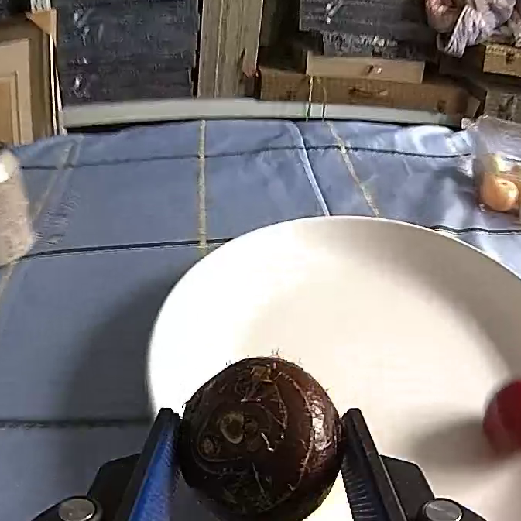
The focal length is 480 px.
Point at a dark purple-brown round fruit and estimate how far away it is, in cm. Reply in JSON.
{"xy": [261, 435], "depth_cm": 10.2}
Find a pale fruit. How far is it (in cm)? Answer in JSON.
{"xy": [498, 193], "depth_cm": 43.2}
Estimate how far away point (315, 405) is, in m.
0.108
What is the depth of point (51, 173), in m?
0.462
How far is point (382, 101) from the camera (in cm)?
125.6
